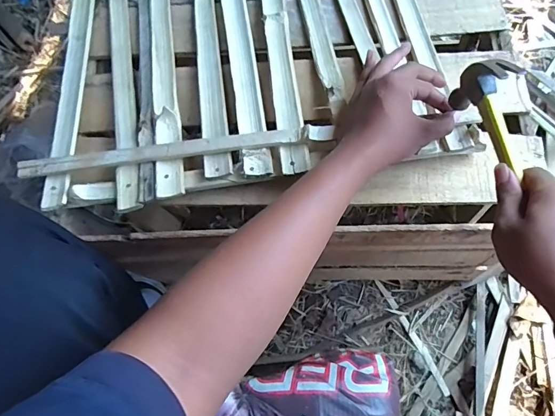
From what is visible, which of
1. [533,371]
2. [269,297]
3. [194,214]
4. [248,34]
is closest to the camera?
[269,297]

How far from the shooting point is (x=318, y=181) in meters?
0.376

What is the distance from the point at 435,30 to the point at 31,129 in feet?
2.362

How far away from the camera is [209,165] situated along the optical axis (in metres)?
0.476

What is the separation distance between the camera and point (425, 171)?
18.30 inches

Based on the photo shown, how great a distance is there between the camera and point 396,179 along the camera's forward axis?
18.36 inches

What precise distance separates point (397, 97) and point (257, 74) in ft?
0.661

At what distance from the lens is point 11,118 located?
0.964 m

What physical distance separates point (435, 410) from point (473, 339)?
146 millimetres

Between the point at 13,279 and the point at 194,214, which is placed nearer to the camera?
the point at 13,279

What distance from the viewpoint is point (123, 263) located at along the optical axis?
2.089 ft

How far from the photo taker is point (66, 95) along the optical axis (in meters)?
0.560

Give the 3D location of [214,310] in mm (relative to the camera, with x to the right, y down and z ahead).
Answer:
(-44, 75, 314)

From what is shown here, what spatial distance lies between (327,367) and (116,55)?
507 millimetres

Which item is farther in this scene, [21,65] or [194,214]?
[21,65]

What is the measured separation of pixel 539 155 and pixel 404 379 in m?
0.490

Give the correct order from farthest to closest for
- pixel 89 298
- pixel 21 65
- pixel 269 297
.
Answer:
pixel 21 65 → pixel 89 298 → pixel 269 297

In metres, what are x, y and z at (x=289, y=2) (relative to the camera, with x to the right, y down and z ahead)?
(0.020, -0.294, 0.575)

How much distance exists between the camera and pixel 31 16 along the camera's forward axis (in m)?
1.051

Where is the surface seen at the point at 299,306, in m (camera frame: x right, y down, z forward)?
(0.048, 0.186, 0.790)

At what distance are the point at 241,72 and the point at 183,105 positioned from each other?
0.086 m

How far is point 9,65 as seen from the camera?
1.021 m

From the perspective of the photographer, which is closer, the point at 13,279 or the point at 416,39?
the point at 13,279
